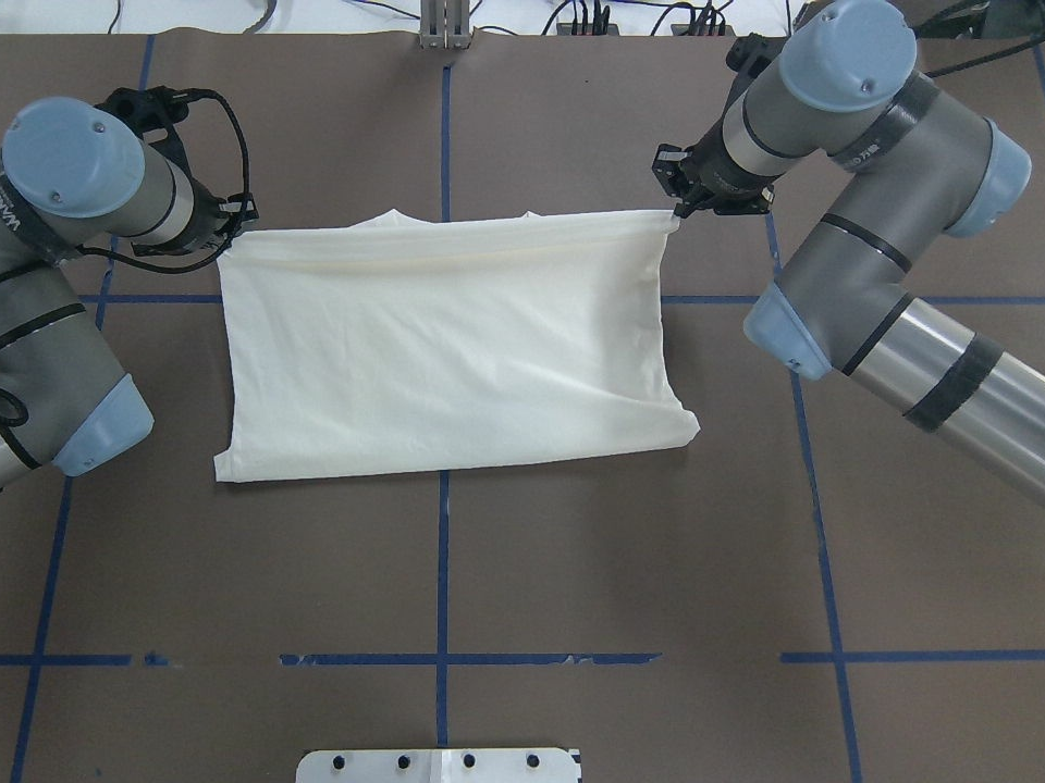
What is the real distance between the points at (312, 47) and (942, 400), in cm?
87.0
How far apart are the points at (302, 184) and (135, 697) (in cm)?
61.0
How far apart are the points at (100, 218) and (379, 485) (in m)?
0.40
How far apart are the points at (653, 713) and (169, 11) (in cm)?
120.7
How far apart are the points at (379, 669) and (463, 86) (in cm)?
73.5
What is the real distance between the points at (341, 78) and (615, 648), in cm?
78.9
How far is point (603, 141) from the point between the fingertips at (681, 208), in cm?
19.3
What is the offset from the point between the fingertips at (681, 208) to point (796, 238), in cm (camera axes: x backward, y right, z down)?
-9.6, 16.8, 1.4
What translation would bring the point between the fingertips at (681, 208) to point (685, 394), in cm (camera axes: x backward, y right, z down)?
-1.5, 0.8, 20.5
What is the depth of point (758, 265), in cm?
92.1
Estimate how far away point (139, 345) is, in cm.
87.1
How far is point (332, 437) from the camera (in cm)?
81.4
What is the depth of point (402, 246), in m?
0.84
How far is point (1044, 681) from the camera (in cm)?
76.0
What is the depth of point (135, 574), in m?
0.79
